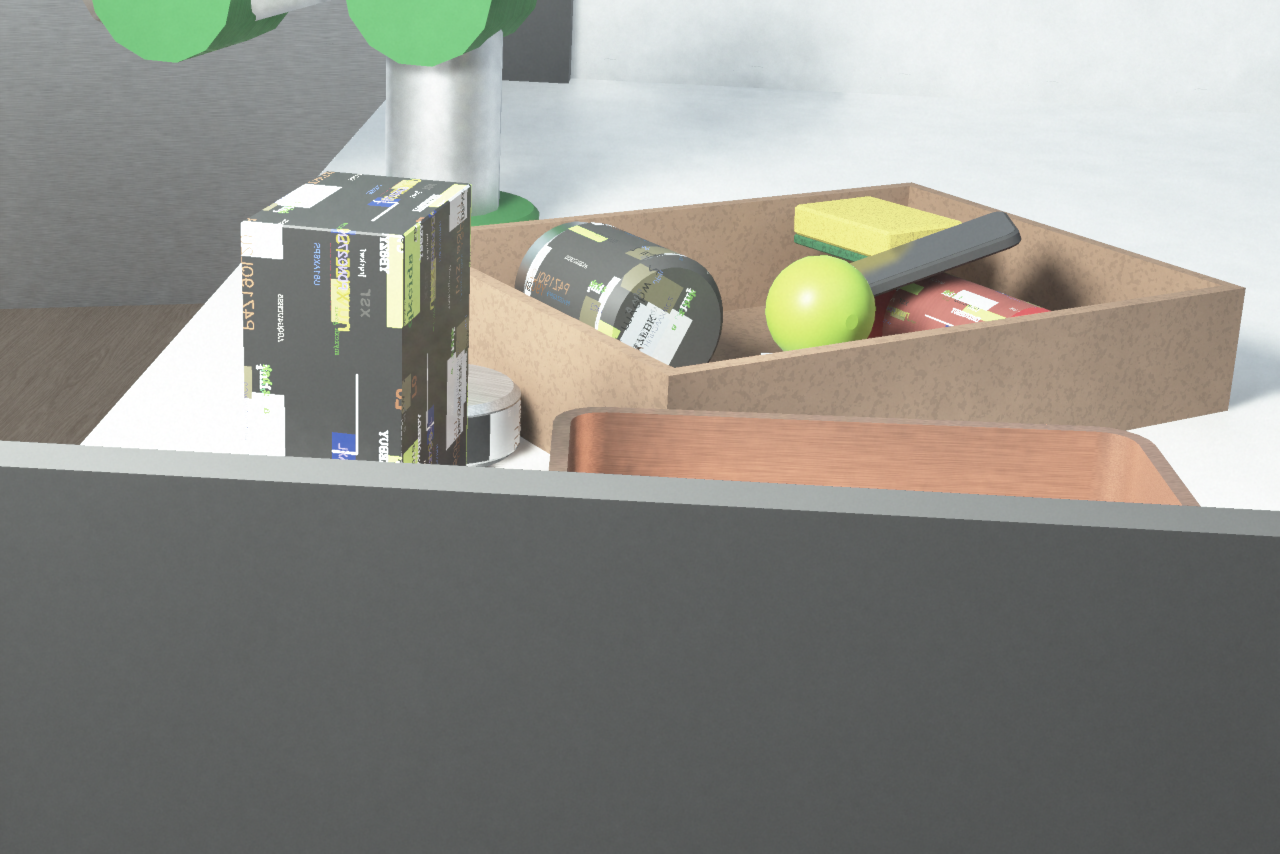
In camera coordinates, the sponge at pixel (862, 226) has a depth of 1272 mm.
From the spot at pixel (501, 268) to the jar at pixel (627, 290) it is 145 mm.
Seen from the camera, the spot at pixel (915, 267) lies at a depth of 1185 mm.
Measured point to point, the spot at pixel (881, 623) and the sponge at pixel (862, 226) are 733 mm apart.
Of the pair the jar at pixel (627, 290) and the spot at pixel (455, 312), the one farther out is the jar at pixel (627, 290).
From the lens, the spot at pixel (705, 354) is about 1170 mm away.
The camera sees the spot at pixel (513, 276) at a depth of 1255 mm.
